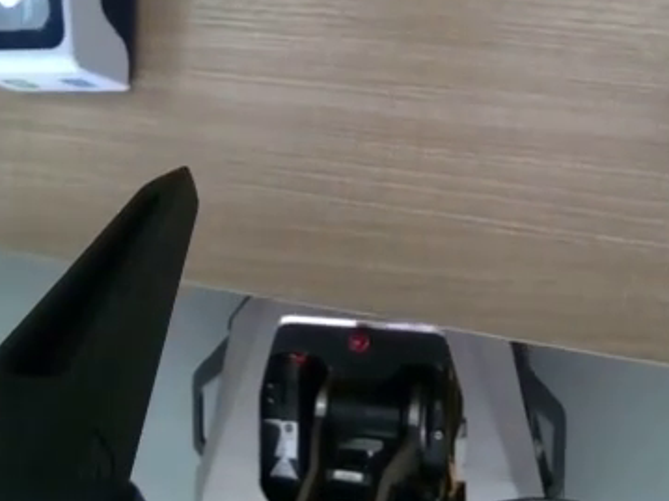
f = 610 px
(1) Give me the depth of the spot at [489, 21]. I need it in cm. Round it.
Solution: The spot at [489, 21] sits about 33 cm away.
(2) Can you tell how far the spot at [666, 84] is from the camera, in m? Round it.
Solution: I'd say 0.30 m.
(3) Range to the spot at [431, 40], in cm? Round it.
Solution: Roughly 34 cm.
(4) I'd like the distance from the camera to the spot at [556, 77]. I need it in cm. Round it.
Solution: Around 32 cm.
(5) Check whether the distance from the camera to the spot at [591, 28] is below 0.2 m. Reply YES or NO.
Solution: NO.
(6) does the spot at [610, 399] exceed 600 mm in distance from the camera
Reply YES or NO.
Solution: YES.
